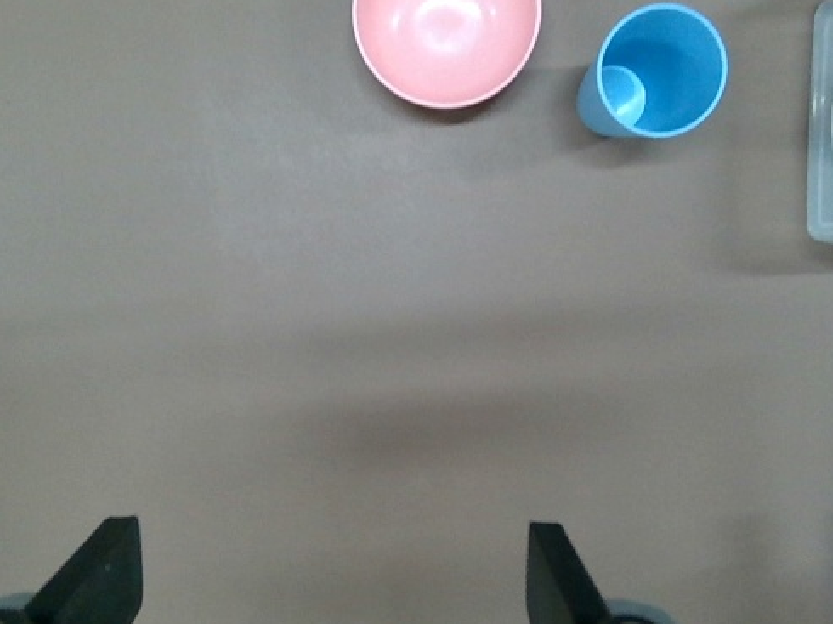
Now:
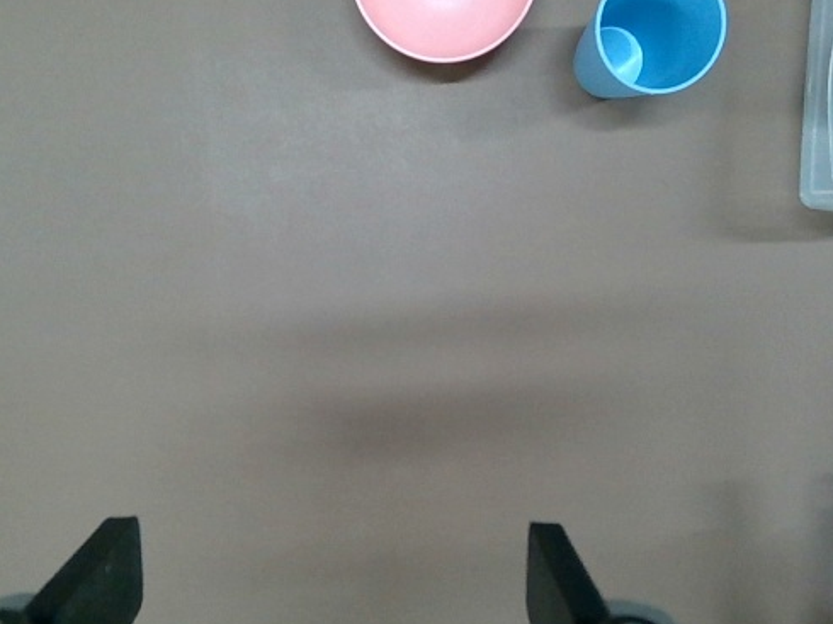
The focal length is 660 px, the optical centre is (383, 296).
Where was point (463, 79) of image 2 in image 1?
[467, 120]
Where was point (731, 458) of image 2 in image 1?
[746, 493]
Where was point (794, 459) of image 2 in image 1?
[811, 494]
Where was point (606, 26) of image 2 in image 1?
[608, 65]
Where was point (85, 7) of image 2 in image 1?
[96, 59]
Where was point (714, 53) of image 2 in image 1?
[717, 94]
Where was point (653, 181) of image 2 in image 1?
[659, 217]
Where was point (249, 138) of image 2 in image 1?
[257, 183]
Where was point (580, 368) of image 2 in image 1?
[591, 404]
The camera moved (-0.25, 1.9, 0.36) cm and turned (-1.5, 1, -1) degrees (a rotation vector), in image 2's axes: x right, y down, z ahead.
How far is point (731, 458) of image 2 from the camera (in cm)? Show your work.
Match in image 1: (746, 493)
Lens distortion: small
Corrected for the turn = (746, 493) rotated by (1.5, -1, 1) degrees = (725, 479)
Shift in y = 479 - 458 = 21 px
Pixels from centre = 479 - 296 = 183 px
Depth = (focal length × move down - pixels from centre × move ahead) / shift = (660 × 1.9 - 183 × 0.36) / 21 = (1254 - 65.88) / 21 = 1188.12 / 21 = 56.6 cm
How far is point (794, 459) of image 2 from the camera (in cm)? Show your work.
Match in image 1: (811, 494)
Lens distortion: small
Corrected for the turn = (811, 494) rotated by (1.5, -1, 1) degrees = (788, 480)
Shift in y = 480 - 459 = 21 px
Pixels from centre = 480 - 296 = 184 px
Depth = (focal length × move down - pixels from centre × move ahead) / shift = (660 × 1.9 - 184 × 0.36) / 21 = (1254 - 66.24) / 21 = 1187.76 / 21 = 56.6 cm
